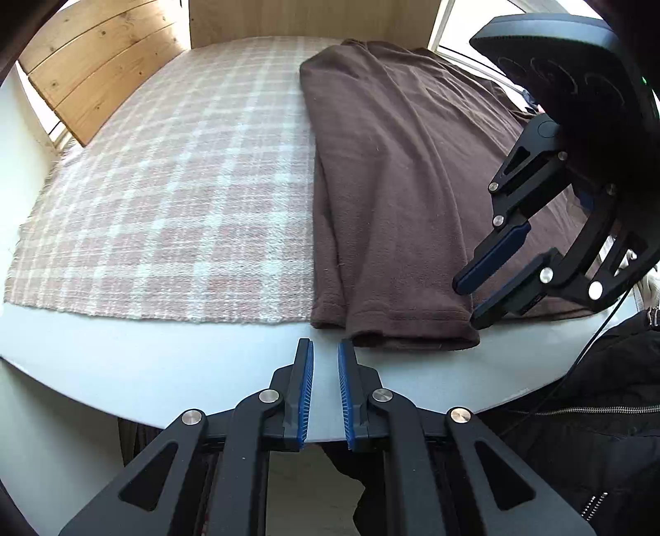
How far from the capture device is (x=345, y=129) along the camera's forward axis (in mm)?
210

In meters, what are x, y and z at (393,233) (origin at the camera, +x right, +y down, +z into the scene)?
(0.045, -0.029, 0.165)

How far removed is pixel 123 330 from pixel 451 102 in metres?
0.501

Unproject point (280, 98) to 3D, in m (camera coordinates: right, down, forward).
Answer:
(-0.060, -0.230, 0.264)

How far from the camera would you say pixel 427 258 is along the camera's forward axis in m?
0.166

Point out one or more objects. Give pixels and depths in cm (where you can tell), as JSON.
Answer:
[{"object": "pale bench", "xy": [165, 362], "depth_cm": 14.9}, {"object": "pink-and-white checked cloth", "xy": [173, 190], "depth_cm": 19.9}, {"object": "window", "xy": [458, 24]}, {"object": "smooth light board", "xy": [309, 16]}]

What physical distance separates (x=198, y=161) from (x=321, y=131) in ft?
0.416

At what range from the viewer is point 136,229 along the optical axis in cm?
17.9

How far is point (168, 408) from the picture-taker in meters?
0.136

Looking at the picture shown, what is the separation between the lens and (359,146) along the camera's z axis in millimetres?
200

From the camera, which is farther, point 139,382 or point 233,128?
point 233,128

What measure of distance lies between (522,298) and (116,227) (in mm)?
327

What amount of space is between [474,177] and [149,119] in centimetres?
42.4

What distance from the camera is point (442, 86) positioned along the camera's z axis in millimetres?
321

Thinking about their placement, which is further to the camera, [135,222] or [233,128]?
[233,128]

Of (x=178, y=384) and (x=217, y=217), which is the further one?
(x=217, y=217)

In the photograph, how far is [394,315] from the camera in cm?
14.5

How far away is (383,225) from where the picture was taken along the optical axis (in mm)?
166
